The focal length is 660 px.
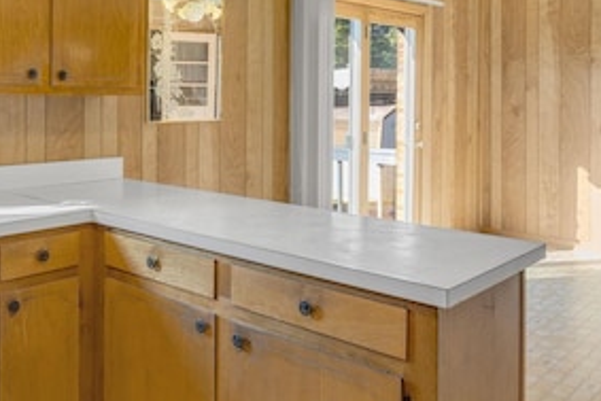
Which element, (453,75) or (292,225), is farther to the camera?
(453,75)

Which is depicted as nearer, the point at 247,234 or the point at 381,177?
the point at 247,234

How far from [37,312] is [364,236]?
1.03 meters

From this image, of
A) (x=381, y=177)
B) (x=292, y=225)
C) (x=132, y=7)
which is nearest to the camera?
(x=292, y=225)

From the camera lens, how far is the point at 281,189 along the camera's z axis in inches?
159

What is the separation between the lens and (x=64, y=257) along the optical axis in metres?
2.09

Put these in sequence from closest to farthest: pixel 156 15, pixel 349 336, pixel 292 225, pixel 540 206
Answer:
pixel 349 336 → pixel 292 225 → pixel 156 15 → pixel 540 206

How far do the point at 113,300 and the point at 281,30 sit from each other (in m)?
2.26

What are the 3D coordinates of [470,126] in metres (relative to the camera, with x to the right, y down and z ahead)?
(1.44, -0.68, 6.21)

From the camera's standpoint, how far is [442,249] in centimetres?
179

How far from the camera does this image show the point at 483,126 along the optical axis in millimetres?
6375

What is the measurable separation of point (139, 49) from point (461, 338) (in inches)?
66.5

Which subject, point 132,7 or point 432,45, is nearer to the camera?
point 132,7

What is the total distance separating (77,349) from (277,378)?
0.78 meters

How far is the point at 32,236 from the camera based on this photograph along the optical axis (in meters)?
1.99

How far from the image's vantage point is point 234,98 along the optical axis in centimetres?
362

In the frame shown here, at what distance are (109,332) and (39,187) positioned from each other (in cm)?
75

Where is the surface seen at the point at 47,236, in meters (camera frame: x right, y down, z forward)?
(-0.80, 0.12, 2.03)

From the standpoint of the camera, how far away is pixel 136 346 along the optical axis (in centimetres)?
211

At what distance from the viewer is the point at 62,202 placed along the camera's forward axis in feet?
7.40

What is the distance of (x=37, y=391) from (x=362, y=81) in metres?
3.40

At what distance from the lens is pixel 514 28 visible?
6.14 m

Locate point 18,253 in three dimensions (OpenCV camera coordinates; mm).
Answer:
(-864, 168, 1948)
